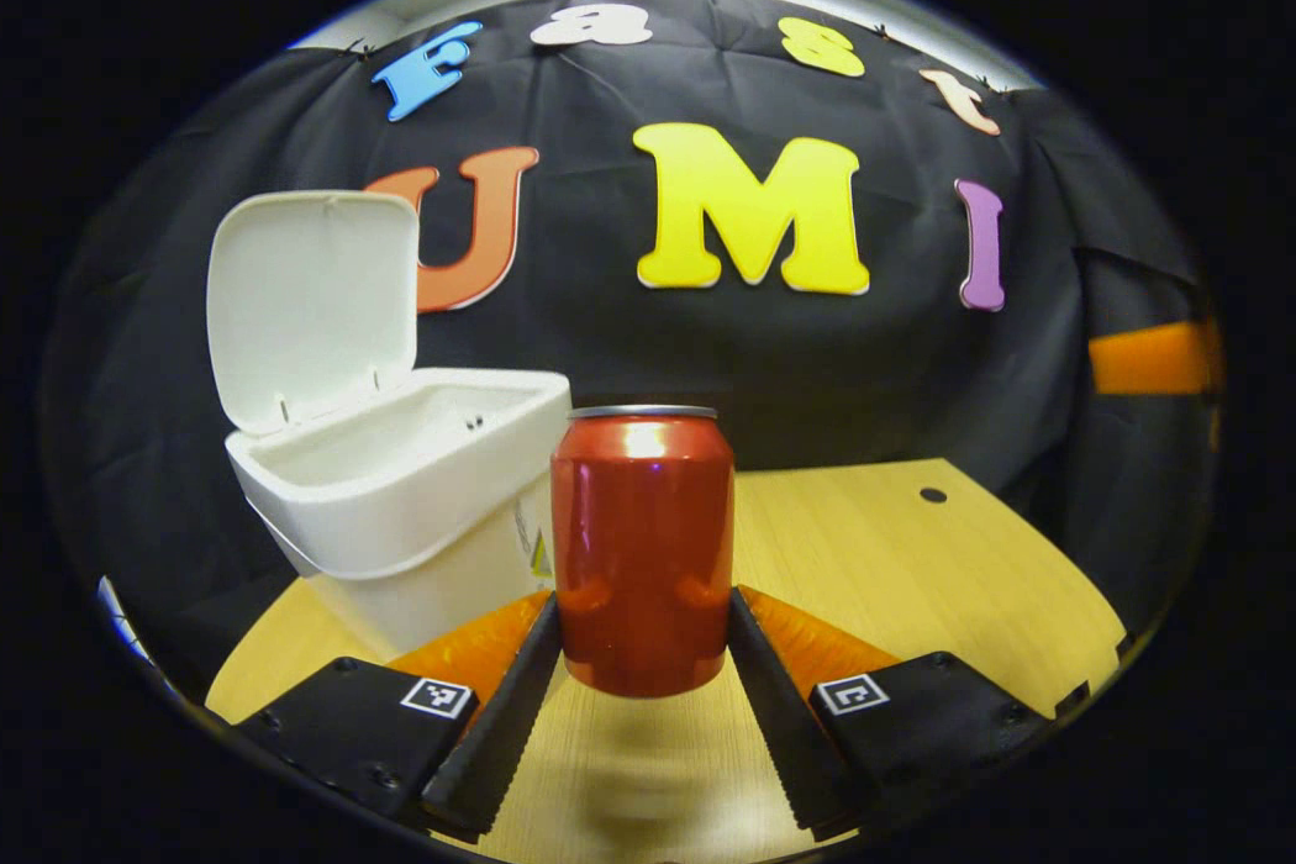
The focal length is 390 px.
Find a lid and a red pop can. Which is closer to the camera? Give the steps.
Lid: at (338, 316), depth ~ 22.3 cm
Red pop can: at (639, 464), depth ~ 10.4 cm
Compare the depths: 10.4 < 22.3
Closer to the camera: red pop can
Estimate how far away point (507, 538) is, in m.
0.190
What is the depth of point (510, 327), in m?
0.506
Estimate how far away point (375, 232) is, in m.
0.221
